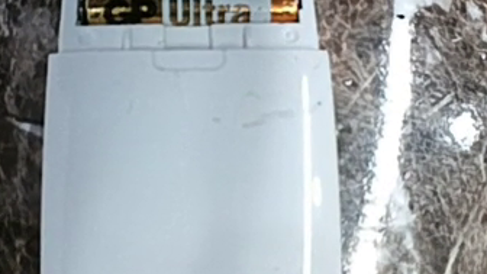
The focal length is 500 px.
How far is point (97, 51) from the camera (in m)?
0.094
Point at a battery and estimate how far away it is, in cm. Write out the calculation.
Pixel: (171, 5)
Endpoints: (84, 5), (297, 5)
Span in the image = 297 − 84 = 213 px
Real span ≈ 4.2 cm
Depth = focal length × real span ÷ span in the image = 500 × 4.2 ÷ 213 = 9.9 cm
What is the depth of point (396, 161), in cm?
10.3
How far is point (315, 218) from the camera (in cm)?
8.5
